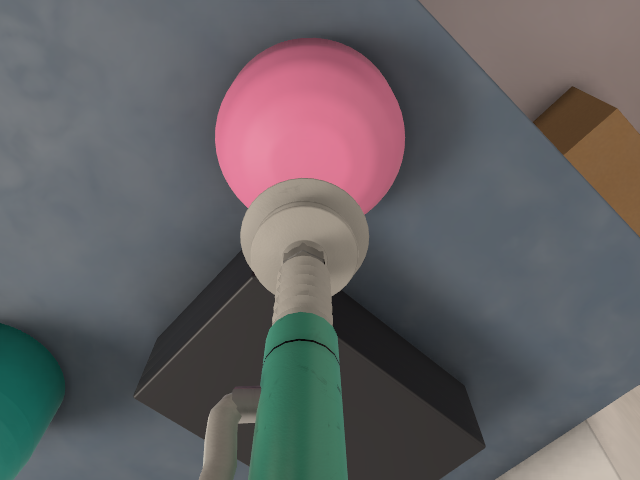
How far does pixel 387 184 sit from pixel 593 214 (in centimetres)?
15.2

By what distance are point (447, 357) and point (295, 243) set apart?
0.266 m

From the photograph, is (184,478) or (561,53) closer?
(184,478)

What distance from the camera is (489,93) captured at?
31.4 cm

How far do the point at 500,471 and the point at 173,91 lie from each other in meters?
0.394

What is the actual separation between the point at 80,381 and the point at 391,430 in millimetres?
234

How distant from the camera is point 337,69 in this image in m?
0.264

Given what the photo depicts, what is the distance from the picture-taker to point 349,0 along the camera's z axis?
0.290 metres

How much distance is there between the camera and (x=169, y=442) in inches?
17.32

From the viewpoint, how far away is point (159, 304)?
1.242 feet

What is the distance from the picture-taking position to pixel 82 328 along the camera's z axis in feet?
1.271

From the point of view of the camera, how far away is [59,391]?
401 mm

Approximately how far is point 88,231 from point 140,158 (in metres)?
0.064

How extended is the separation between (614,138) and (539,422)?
26.36 inches

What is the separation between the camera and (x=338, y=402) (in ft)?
0.361

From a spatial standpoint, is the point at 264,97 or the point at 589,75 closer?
the point at 264,97

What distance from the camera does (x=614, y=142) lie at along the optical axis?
0.928 m

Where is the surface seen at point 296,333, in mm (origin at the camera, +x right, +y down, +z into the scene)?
(-5, 21, 124)

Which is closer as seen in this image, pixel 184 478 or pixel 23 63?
pixel 23 63

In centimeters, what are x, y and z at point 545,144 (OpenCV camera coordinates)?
(13.6, -5.7, 32.8)

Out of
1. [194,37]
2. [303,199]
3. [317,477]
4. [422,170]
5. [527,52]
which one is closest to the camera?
[317,477]

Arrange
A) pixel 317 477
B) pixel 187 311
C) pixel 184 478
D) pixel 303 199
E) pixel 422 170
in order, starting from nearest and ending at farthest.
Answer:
pixel 317 477 → pixel 303 199 → pixel 422 170 → pixel 187 311 → pixel 184 478

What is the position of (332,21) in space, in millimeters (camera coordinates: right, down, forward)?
(7, -118, 295)
